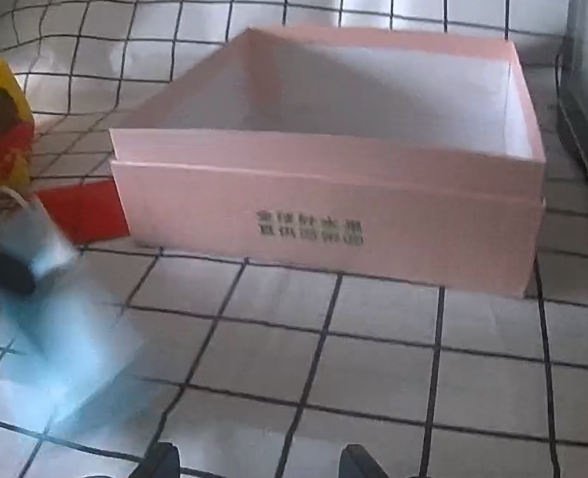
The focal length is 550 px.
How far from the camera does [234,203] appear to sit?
0.251 m

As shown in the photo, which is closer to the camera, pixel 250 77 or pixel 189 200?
pixel 189 200

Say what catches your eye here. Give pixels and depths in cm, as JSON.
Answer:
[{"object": "counter", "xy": [396, 361], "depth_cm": 21.0}]

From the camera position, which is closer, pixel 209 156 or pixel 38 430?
pixel 38 430

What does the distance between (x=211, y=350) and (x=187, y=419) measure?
0.116ft

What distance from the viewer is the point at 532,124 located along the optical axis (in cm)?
24.1

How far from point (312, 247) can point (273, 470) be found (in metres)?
0.110

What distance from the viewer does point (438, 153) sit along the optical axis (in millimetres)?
214

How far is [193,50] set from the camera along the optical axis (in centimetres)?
44.9

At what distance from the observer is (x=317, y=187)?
0.234 m

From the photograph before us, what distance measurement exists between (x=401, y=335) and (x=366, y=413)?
1.67 inches

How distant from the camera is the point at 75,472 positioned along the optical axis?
0.174 metres

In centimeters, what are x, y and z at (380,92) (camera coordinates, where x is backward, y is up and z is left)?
(-38.5, 10.7, -6.2)

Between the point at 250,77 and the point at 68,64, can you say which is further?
the point at 68,64

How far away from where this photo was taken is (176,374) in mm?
212

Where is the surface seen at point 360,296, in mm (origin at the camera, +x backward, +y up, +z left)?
(-243, -25, -30)

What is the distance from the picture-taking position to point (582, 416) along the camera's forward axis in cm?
17.9

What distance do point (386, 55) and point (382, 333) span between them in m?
0.230
